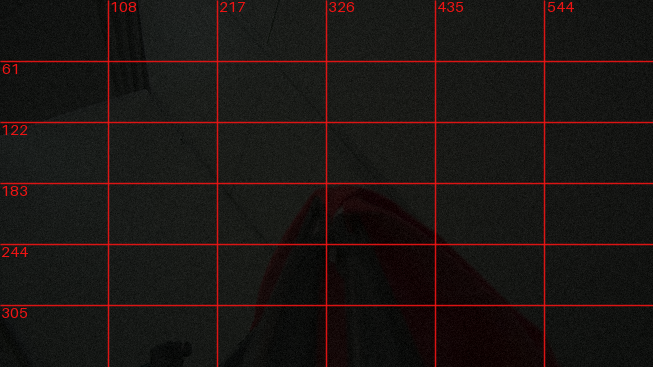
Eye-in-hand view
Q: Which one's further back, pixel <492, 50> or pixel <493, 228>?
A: Pixel <493, 228>.
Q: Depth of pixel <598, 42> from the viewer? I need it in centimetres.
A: 29.0 centimetres.
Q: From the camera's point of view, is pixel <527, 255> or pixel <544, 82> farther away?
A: Pixel <527, 255>.
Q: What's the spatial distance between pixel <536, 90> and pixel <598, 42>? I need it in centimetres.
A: 8.0 centimetres.
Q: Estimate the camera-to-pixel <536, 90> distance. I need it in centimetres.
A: 35.1 centimetres.
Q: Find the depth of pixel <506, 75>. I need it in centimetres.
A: 36.5 centimetres.
